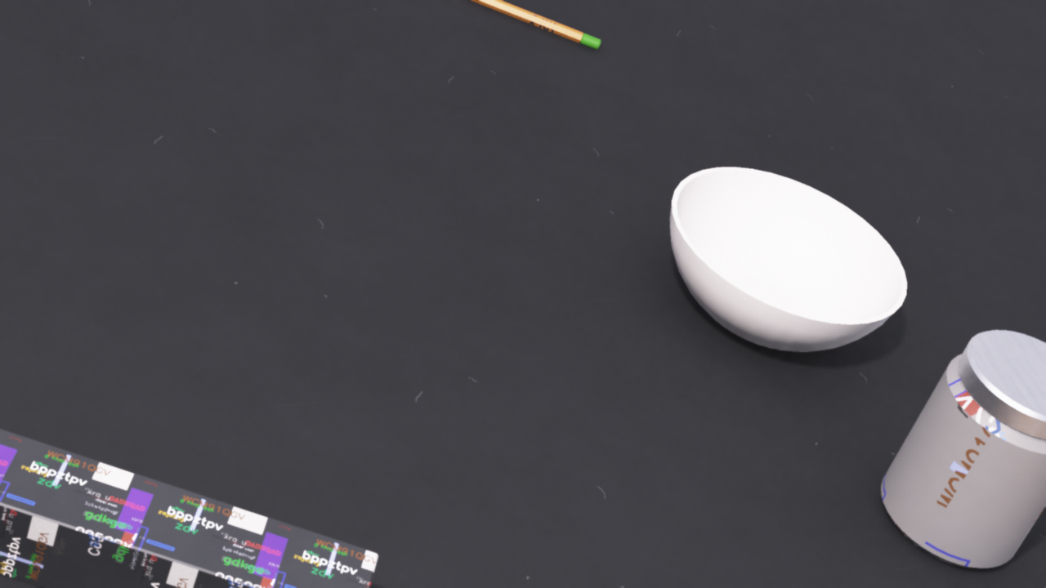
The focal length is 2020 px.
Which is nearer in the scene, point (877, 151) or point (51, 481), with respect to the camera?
point (51, 481)

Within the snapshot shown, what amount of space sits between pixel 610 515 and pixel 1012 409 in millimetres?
216

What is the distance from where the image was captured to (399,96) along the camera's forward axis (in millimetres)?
1309

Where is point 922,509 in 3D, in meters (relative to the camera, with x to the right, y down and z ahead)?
(0.216, 0.117, 1.091)

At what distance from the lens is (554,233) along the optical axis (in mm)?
1239

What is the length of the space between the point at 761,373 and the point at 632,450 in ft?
0.437

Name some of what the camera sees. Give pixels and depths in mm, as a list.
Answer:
- jar (976, 455): 1061 mm

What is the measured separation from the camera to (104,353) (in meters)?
1.015

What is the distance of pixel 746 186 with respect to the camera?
127.1cm

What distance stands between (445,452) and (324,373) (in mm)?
78

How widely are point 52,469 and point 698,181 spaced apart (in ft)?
1.647

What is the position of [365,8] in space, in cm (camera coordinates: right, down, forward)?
(-10.8, -19.7, 138.8)

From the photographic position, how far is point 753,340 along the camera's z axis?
119.4 centimetres

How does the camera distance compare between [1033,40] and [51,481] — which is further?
[1033,40]

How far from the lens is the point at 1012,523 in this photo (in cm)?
108.2

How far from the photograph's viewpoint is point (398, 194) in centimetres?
121.7

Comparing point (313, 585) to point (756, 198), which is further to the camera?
point (756, 198)

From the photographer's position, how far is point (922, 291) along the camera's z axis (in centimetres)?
132.8
